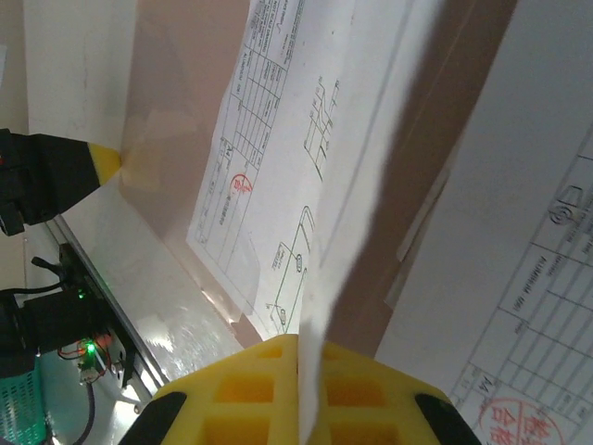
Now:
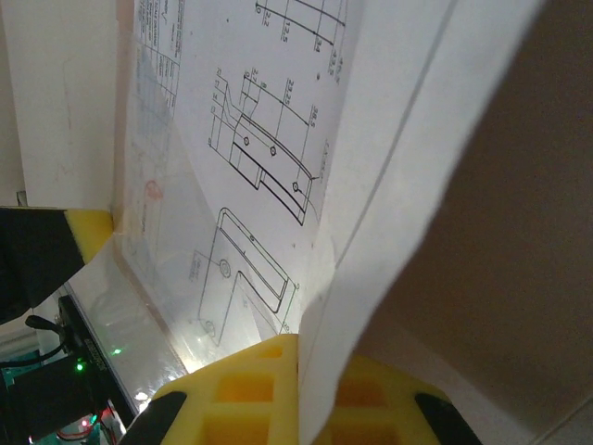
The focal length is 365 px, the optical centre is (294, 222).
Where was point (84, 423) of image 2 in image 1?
[82, 344]
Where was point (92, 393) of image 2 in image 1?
[91, 318]
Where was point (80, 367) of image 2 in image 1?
[81, 296]
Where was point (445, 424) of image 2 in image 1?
on the gripper
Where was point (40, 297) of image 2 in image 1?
[67, 205]
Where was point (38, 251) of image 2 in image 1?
[67, 168]
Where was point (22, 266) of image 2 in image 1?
[56, 178]
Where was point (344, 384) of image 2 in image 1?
on the gripper
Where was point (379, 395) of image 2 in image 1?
on the gripper
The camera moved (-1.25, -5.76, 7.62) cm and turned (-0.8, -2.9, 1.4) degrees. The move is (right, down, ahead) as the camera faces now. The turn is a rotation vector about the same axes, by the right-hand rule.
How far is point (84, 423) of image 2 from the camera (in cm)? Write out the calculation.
Same point in image 1: (82, 344)
Lens distortion: small
Without the rotation = (82, 344) rotated by (0.8, 2.9, -1.4) degrees = (110, 340)
Shift in y = 340 - 423 = -83 px
Pixels from centre = 340 - 222 = 118 px
Depth = (focal length * move down - pixels from centre * move ahead) / shift = (365 * (-5.76) - 118 * 7.62) / (-83) = (-2102.4 - 899.16) / (-83) = -3001.56 / (-83) = 36.2 cm
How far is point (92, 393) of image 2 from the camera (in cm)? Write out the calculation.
Same point in image 1: (91, 318)
Lens distortion: small
Without the rotation = (91, 318) rotated by (0.8, 2.9, -1.4) degrees = (117, 315)
Shift in y = 315 - 393 = -78 px
Pixels from centre = 315 - 222 = 93 px
Depth = (focal length * move down - pixels from centre * move ahead) / shift = (365 * (-5.76) - 93 * 7.62) / (-78) = (-2102.4 - 708.66) / (-78) = -2811.06 / (-78) = 36.0 cm
